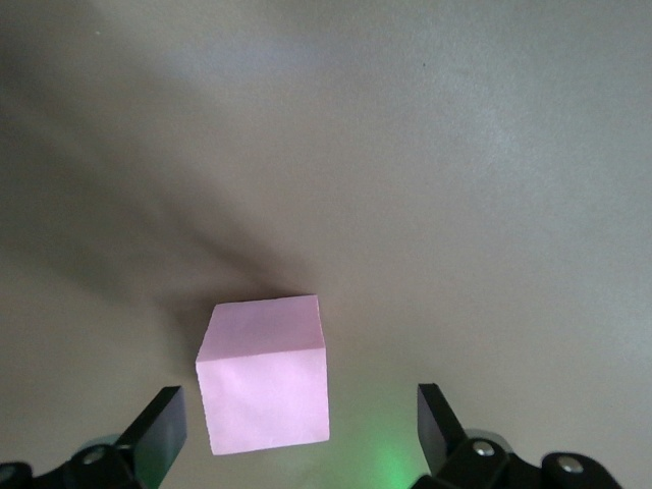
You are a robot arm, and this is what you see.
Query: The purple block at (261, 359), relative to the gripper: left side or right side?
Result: left
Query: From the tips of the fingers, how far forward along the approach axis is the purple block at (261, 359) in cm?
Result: 2.5 centimeters
